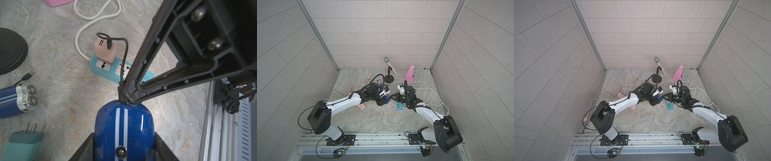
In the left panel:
est. distance the teal power strip located at column 103, row 70 to pixel column 103, row 123: 15 cm.
Euclidean distance the blue shaver located at column 124, row 120 to the pink adapter located at column 105, row 52: 15 cm.
pixel column 221, row 133 distance from lens: 24 cm.
pixel column 103, row 123 distance from viewpoint: 8 cm.
the teal power strip located at column 103, row 70 depth: 21 cm.
depth at pixel column 65, row 18: 26 cm.
nearer the camera, the blue shaver located at column 124, row 120 or the pink adapter located at column 105, row 52: The blue shaver.
